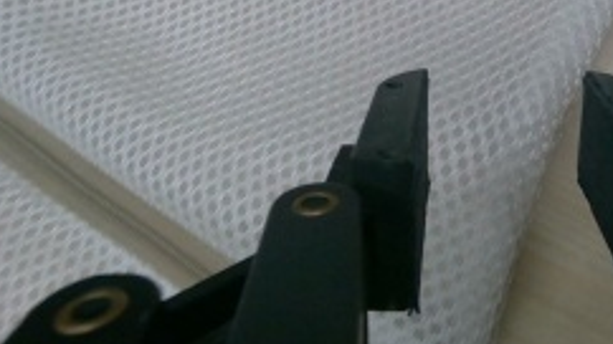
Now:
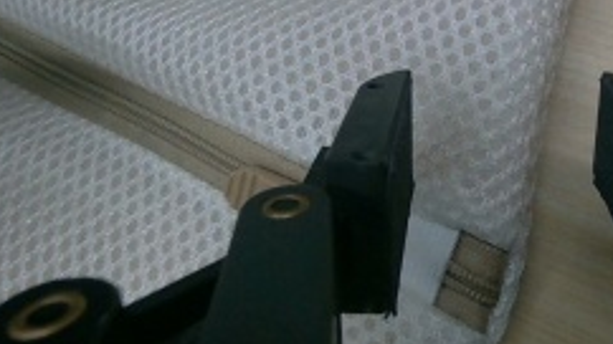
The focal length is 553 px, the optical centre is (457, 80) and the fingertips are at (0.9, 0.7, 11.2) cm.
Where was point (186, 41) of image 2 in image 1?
[188, 156]
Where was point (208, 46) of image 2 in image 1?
[211, 164]
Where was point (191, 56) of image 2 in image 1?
[192, 173]
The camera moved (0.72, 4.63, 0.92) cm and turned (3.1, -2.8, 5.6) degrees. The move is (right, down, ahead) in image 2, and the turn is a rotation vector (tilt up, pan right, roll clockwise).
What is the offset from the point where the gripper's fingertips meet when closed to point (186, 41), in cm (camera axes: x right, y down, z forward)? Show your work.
Same point in image 1: (188, 156)
Lens distortion: small
Without the rotation = (188, 156) rotated by (-3.1, 2.8, -5.6) degrees = (228, 209)
Parallax in y = 209 − 41 = 168 px
Pixels from centre = 209 − 80 = 129 px
Depth = (focal length × move down − pixels from centre × move ahead) ÷ parallax = (553 × 4.63 − 129 × 0.92) ÷ 168 = (2560.39 − 118.68) ÷ 168 = 2441.71 ÷ 168 = 14.5 cm
Right of the camera = (x − centre x) × depth ÷ focal length = (186 − 457) × 14.5 ÷ 553 = -7.1 cm
Down from the camera = (y − centre y) × depth ÷ focal length = (41 − 80) × 14.5 ÷ 553 = -1.0 cm
Offset = (right, down, depth) − fingertips = (-7.1, -1.0, 14.5) − (0.9, 0.7, 11.2) = (-8.0, -1.7, 3.3) cm
Between the fingers? no
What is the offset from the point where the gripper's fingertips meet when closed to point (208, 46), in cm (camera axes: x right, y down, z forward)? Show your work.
Same point in image 1: (211, 164)
Lens distortion: small
Without the rotation = (211, 164) rotated by (-3.1, 2.8, -5.6) degrees = (251, 215)
Parallax in y = 215 − 46 = 169 px
Pixels from centre = 215 − 80 = 135 px
Depth = (focal length × move down − pixels from centre × move ahead) ÷ parallax = (553 × 4.63 − 135 × 0.92) ÷ 169 = (2560.39 − 124.2) ÷ 169 = 2436.19 ÷ 169 = 14.4 cm
Right of the camera = (x − centre x) × depth ÷ focal length = (208 − 457) × 14.4 ÷ 553 = -6.5 cm
Down from the camera = (y − centre y) × depth ÷ focal length = (46 − 80) × 14.4 ÷ 553 = -0.9 cm
Offset = (right, down, depth) − fingertips = (-6.5, -0.9, 14.4) − (0.9, 0.7, 11.2) = (-7.4, -1.6, 3.2) cm
Between the fingers? no
